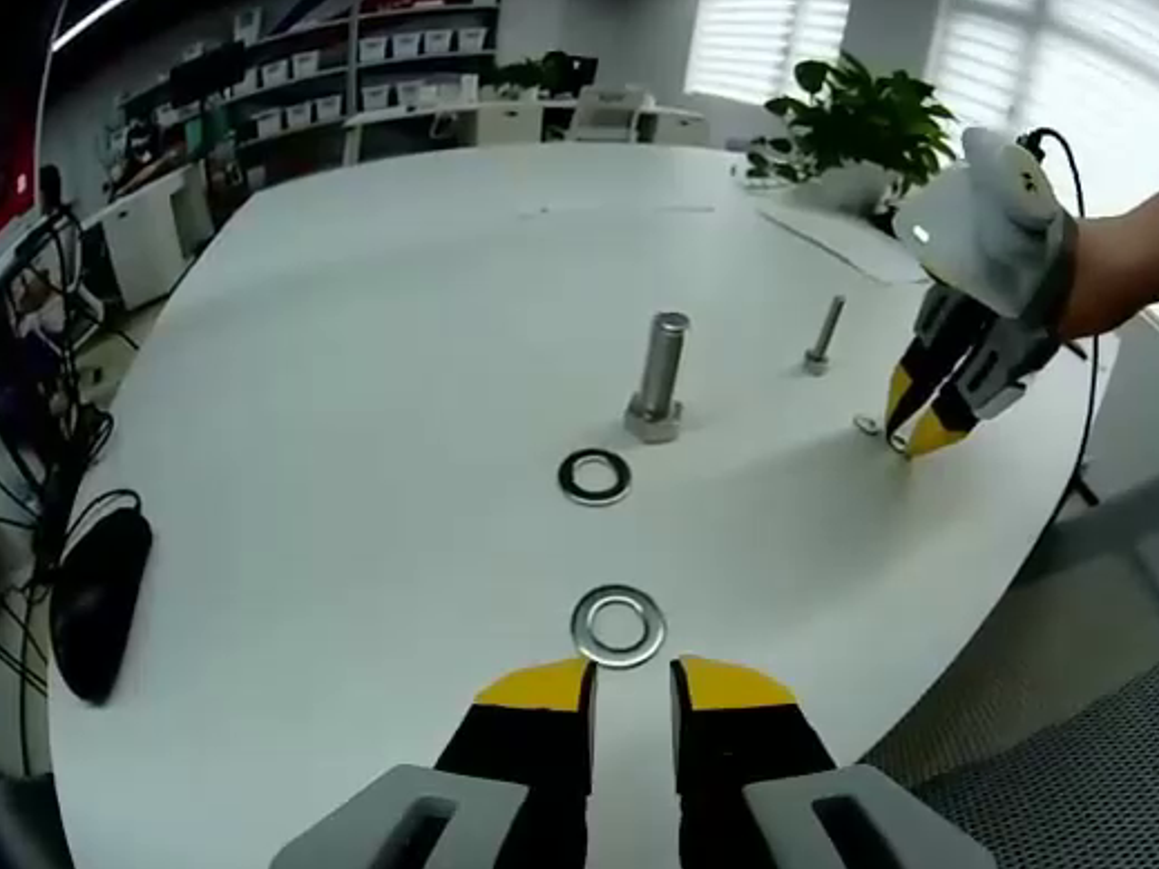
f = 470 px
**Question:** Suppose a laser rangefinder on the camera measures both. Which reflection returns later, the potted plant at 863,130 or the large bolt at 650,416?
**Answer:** The potted plant.

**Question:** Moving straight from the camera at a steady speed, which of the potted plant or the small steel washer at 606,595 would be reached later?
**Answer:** The potted plant.

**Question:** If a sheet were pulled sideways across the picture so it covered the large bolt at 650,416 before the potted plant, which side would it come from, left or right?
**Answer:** Left.

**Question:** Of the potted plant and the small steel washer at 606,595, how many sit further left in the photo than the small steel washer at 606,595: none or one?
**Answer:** None.

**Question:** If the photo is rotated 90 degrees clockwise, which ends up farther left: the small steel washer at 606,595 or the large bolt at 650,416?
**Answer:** The small steel washer.

